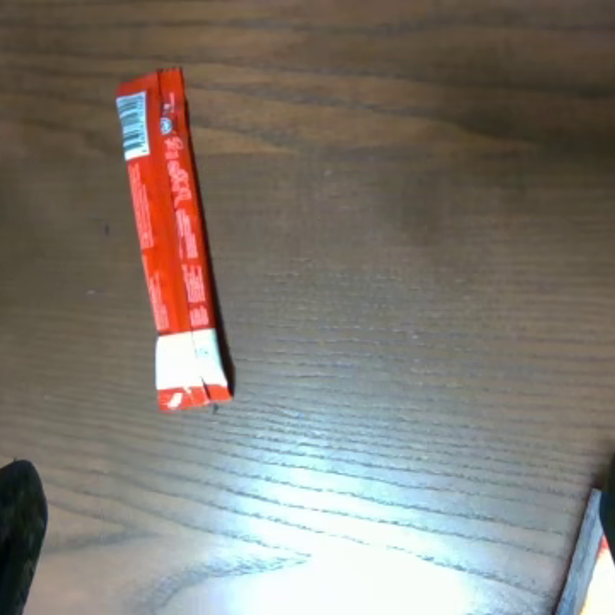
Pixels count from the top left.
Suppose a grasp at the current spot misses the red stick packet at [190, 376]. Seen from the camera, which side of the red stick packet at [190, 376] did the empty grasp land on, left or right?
right

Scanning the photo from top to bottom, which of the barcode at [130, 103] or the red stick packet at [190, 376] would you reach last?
the red stick packet

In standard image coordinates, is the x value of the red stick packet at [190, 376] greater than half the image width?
no

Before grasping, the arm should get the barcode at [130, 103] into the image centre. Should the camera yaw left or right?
left

